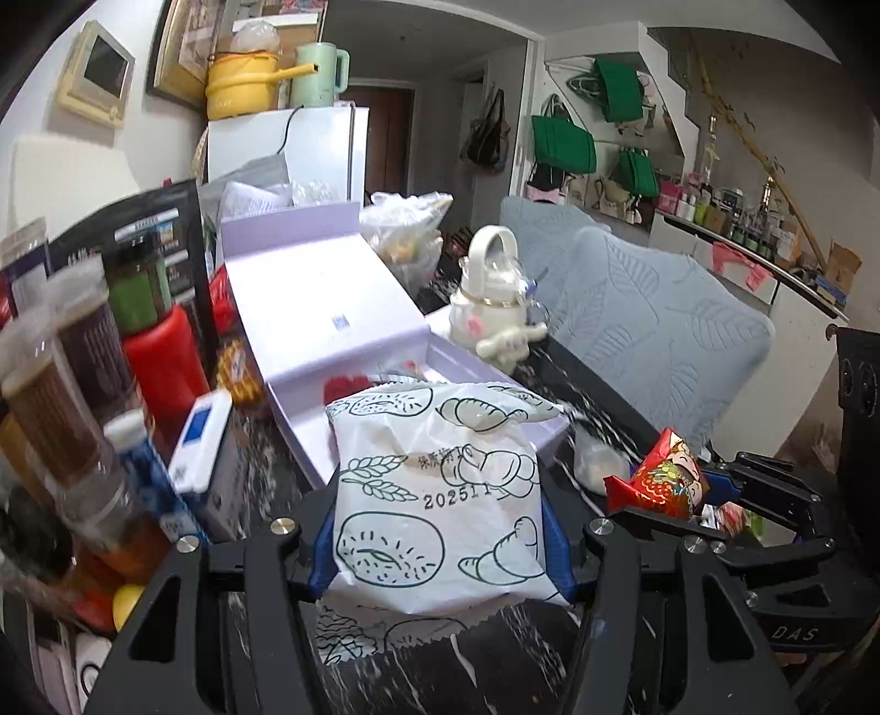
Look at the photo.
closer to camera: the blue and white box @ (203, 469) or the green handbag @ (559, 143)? blue and white box
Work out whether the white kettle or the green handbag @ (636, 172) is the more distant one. green handbag
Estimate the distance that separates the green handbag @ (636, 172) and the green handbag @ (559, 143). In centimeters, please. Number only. 76.4
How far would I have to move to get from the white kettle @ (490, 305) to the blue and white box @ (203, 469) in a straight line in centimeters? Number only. 33.0
